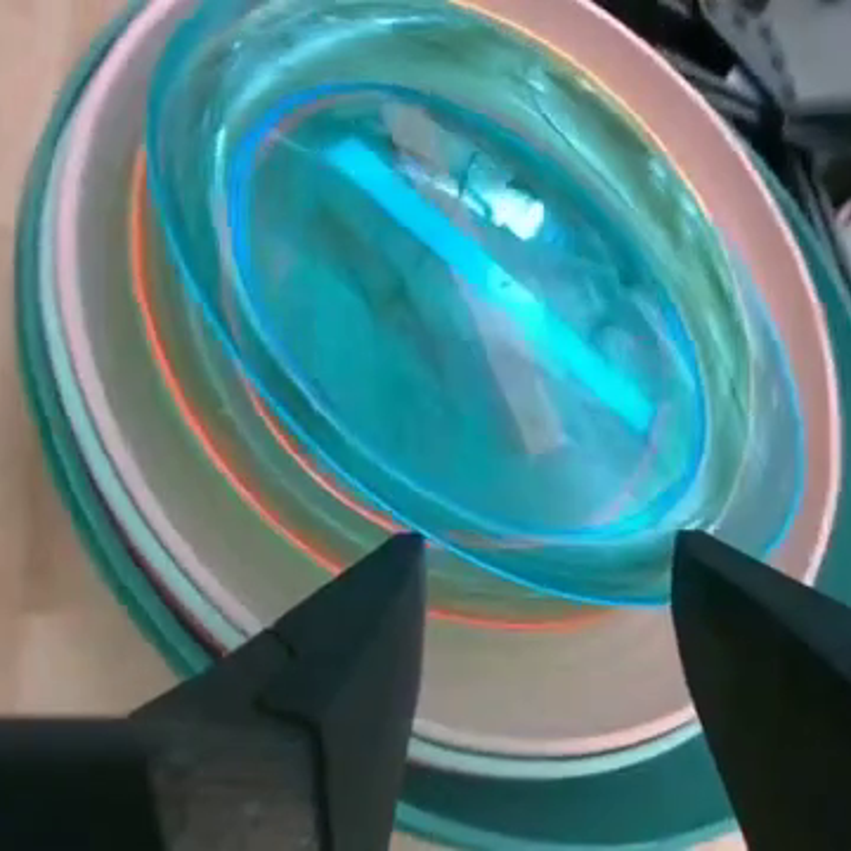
Prompt: fingertips to the teal plate near (648,804), forward component along the approach axis only?
Response: 1.0 in.

Prompt: What's the left-right and up-down distance between where the gripper is pointing and the teal plate near (648,804)?
[A] 1.0 in right; 2.8 in up
[B] 1.0 in left; 2.8 in down
[C] 1.0 in right; 2.8 in down
[D] 1.0 in left; 2.8 in up
Response: C

